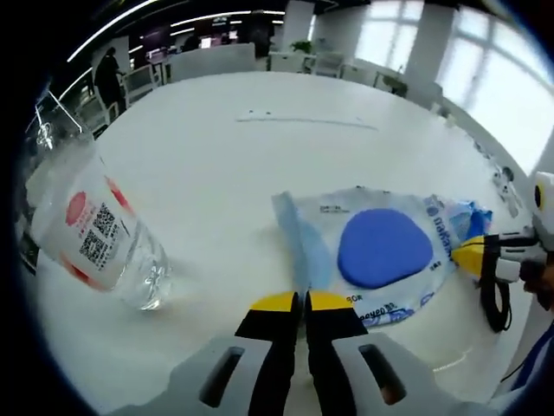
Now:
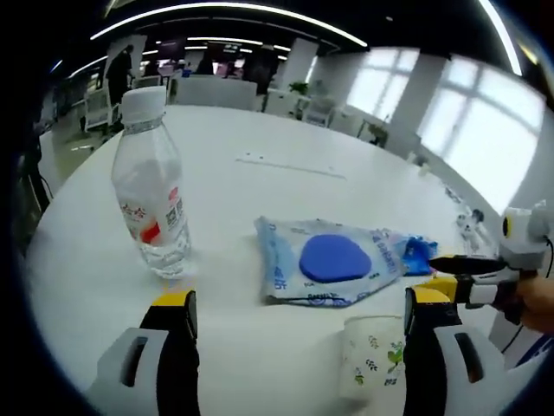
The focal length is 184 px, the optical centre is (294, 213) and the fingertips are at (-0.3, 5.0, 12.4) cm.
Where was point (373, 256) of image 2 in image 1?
[432, 237]
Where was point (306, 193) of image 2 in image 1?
[333, 151]
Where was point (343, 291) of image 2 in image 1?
[401, 297]
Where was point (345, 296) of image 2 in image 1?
[406, 305]
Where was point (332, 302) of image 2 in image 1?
[390, 317]
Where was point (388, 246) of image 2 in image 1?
[445, 222]
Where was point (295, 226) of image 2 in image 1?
[324, 203]
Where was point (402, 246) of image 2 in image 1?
[463, 221]
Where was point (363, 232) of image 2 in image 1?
[417, 202]
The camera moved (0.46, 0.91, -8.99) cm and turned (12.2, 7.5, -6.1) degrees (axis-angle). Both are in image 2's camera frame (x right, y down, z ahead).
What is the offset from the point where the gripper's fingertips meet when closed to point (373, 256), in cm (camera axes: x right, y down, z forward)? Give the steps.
Same point in image 1: (432, 237)
Lens distortion: significant, but it mostly cancels in the depth
Corrected for the turn = (432, 237) rotated by (-12.2, -7.5, 6.1) degrees = (399, 288)
Parallax in y = 288 - 256 = 32 px
Pixels from centre = 288 - 213 = 75 px
Depth = (focal length * move down - pixels from centre * move ahead) / parallax = (184 * 0.91 - 75 * (-8.99)) / 32 = (167.44 - (-674.25)) / 32 = 841.69 / 32 = 26.3 cm
Right of the camera: about 12.2 cm
Down from the camera: about 6.8 cm
From the fingertips = (right, down, depth) - fingertips = (12.2, 6.8, 26.3) - (-0.3, 5.0, 12.4) = (12.5, 1.8, 13.9) cm
Would closing now pinch that exact spot? no
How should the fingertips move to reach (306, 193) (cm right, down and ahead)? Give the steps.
Same point in image 1: (333, 151)
Lens distortion: small
Corrected for the turn = (333, 151) rotated by (-12.2, -7.5, 6.1) degrees = (311, 196)
Parallax in x = 311 - 306 = 5 px, too small to triangulate
Estimated depth: about 36.2 cm
Right of the camera = (x - centre x) * depth / focal length = (306 - 294) * 36.2 / 184 = 2.4 cm
Down from the camera = (y - centre y) * depth / focal length = (193 - 213) * 36.2 / 184 = -3.9 cm
From the fingertips = (right, down, depth) - fingertips = (2.4, -3.9, 36.2) - (-0.3, 5.0, 12.4) = (2.7, -8.9, 23.8) cm
Would closing now pinch that exact spot? no
